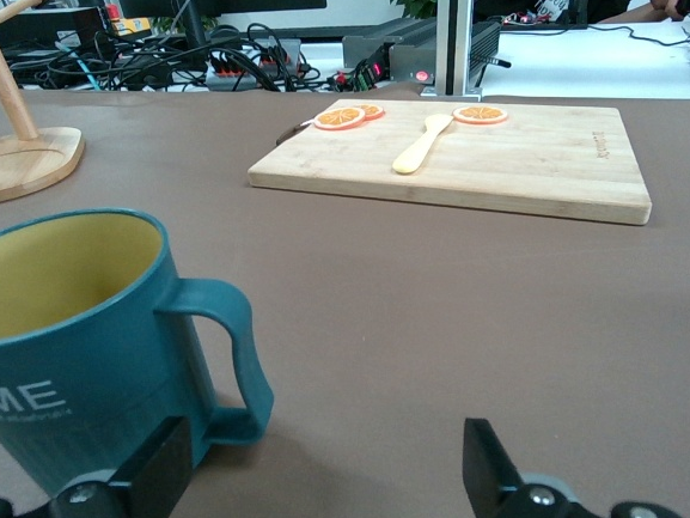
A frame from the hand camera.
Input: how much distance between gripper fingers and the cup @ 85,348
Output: 8.5 cm
